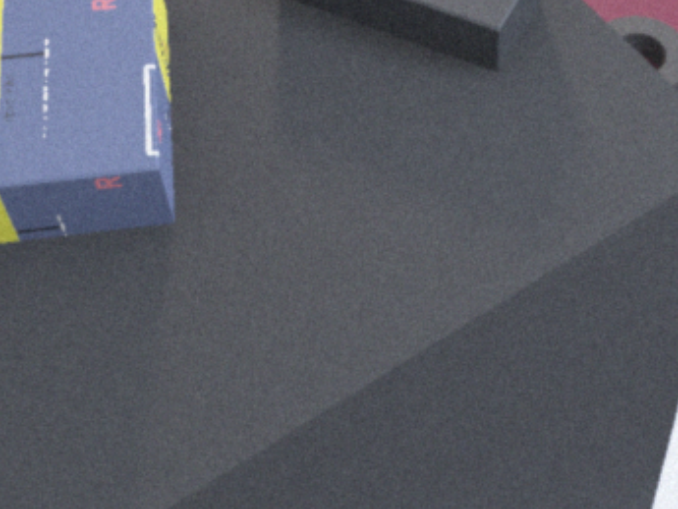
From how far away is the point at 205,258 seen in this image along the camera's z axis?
42.9 centimetres

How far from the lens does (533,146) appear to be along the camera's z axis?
444 millimetres

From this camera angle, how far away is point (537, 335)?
44.3 centimetres

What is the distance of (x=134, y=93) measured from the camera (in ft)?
1.413

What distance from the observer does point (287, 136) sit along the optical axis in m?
0.453

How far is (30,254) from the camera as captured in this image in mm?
434

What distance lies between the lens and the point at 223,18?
483 millimetres
